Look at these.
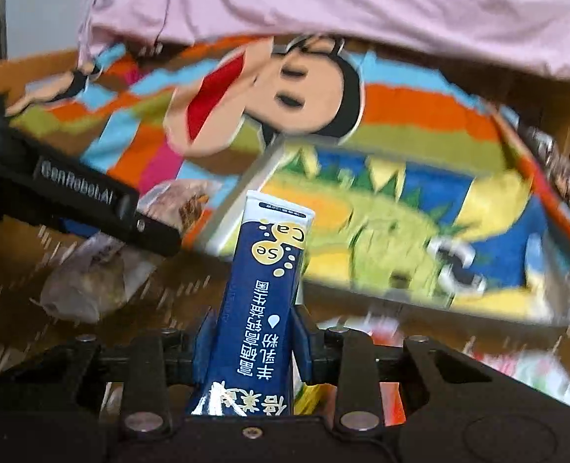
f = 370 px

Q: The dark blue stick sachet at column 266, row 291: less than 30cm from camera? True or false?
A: True
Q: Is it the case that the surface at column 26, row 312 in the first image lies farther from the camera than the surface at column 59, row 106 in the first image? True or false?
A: False
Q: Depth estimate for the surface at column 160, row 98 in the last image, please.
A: That's 45cm.
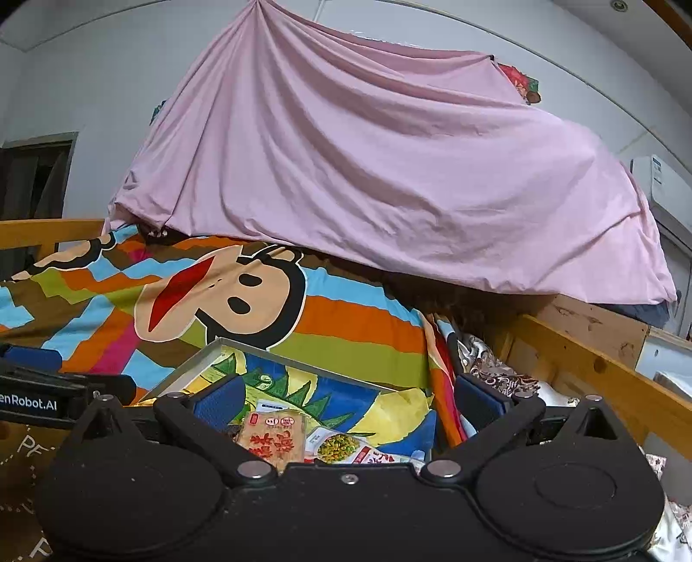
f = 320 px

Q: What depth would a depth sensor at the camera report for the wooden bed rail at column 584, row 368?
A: Maybe 42cm.
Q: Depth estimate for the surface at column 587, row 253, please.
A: Its depth is about 57cm.
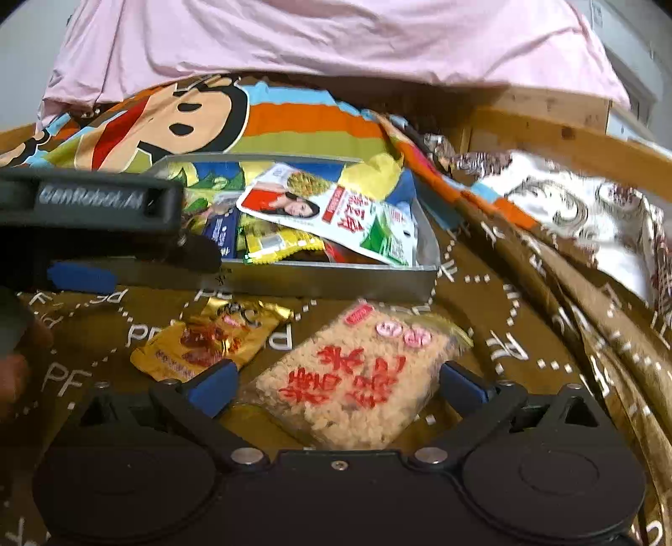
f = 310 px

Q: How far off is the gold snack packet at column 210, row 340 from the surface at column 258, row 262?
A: Just about 7cm.
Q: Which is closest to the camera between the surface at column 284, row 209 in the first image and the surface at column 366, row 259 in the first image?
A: The surface at column 284, row 209 in the first image, I think.
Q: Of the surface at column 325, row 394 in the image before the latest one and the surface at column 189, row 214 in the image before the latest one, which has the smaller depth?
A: The surface at column 325, row 394 in the image before the latest one, I think.
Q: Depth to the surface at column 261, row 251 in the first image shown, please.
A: Maybe 17cm.
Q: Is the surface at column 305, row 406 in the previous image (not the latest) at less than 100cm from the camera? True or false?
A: True
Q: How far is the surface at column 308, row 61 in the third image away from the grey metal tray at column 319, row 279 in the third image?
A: It's about 55cm.
